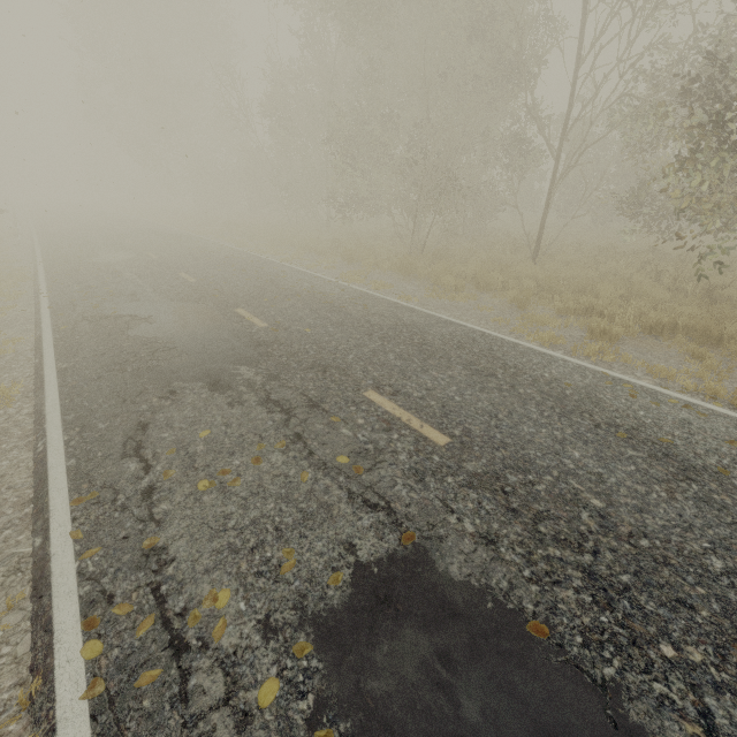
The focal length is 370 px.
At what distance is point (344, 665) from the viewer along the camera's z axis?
2410mm

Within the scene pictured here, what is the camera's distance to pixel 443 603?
8.91 feet

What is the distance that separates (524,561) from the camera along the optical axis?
2996mm

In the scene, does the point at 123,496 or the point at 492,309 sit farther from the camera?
the point at 492,309

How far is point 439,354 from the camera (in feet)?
21.5

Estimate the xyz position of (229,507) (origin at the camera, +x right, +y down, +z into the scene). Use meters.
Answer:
(-1.35, 1.35, 3.58)

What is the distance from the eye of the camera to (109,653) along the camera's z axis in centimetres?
254

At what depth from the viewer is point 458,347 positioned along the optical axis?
6.88m

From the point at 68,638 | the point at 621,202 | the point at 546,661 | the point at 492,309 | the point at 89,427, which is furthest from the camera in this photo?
the point at 621,202

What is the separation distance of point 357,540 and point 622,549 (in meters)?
2.21

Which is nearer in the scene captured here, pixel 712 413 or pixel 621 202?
pixel 712 413

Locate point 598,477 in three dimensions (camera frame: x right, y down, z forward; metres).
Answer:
(2.38, 1.13, 3.82)

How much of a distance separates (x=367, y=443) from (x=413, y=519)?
1.16m

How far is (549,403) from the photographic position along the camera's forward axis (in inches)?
201

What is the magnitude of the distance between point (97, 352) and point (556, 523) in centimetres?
782

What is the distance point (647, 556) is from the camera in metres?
3.01

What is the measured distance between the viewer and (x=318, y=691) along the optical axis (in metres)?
2.29

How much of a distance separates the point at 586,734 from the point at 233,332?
24.0 feet

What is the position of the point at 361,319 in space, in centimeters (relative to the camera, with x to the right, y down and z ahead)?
(-17, -109, 820)

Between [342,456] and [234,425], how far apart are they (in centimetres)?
158

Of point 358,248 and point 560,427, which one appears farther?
point 358,248

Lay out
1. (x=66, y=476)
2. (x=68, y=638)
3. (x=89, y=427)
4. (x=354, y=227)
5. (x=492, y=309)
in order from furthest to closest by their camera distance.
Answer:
(x=354, y=227) → (x=492, y=309) → (x=89, y=427) → (x=66, y=476) → (x=68, y=638)
